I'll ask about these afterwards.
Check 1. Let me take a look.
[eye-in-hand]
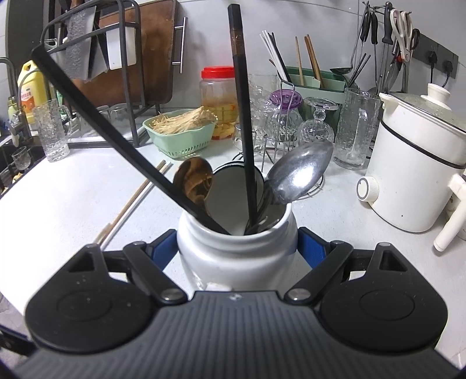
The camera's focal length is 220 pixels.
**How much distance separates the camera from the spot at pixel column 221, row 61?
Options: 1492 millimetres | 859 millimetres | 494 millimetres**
494 millimetres

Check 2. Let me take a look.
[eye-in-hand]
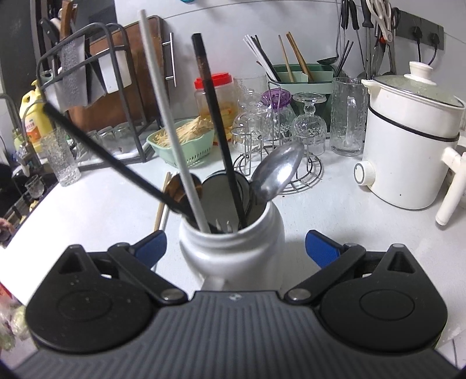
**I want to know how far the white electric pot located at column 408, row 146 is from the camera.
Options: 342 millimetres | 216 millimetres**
216 millimetres

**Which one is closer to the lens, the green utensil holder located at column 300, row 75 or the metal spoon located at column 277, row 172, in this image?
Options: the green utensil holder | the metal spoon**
the metal spoon

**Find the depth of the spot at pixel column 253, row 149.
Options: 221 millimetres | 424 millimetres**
424 millimetres

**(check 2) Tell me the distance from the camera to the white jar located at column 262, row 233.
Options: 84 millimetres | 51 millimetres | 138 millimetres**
138 millimetres

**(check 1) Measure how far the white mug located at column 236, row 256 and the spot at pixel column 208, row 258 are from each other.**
14 millimetres

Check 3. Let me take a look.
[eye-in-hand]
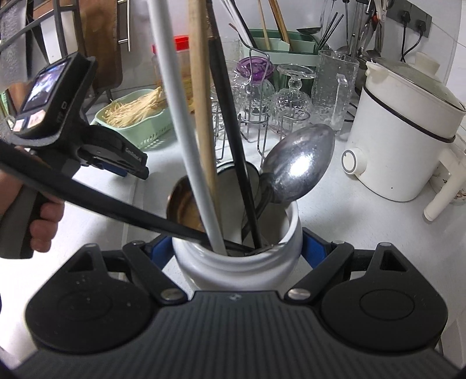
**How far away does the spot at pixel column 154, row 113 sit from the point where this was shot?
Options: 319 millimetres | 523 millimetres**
319 millimetres

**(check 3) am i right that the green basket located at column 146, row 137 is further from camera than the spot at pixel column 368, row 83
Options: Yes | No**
Yes

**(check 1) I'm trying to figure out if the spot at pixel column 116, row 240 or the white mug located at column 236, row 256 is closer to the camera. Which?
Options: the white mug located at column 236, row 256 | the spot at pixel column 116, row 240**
the white mug located at column 236, row 256

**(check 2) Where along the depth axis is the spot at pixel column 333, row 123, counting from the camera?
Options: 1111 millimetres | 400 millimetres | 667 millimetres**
400 millimetres

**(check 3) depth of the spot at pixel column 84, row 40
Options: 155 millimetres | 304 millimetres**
304 millimetres

